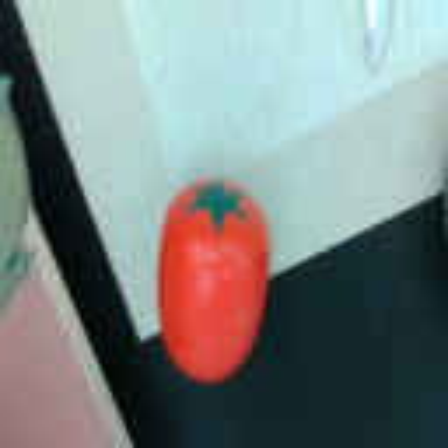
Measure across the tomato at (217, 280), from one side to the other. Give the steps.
Real span: about 4.4 cm
Opposite edges: (159, 280), (267, 280)
Span in pixels = 267 - 159 = 108 px
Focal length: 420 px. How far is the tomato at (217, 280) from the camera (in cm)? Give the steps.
Depth = focal length * real span / span in pixels = 420 * 4.4 / 108 = 17.1 cm
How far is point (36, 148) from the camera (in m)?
0.19
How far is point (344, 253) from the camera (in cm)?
20.6
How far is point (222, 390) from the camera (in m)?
0.23
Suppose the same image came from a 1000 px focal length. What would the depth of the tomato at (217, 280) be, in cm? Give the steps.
Depth = focal length * real span / span in pixels = 1000 * 4.4 / 108 = 40.7 cm
